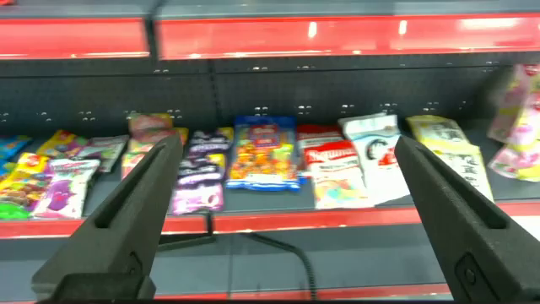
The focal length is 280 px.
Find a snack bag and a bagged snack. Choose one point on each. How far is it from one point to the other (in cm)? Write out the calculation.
Snack bag: pixel (263, 168), depth: about 63.9 cm
Bagged snack: pixel (61, 203), depth: about 60.4 cm
Gap in the image plane: about 45.1 cm
Depth gap = 63.9 - 60.4 = 3.5 cm
Straight-line distance = sqrt(gap in the image plane^2 + depth gap^2) = sqrt(45.1^2 + 3.5^2) = 45.2 cm
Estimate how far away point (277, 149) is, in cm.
67.8
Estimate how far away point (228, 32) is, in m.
0.295
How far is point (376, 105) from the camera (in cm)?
77.1
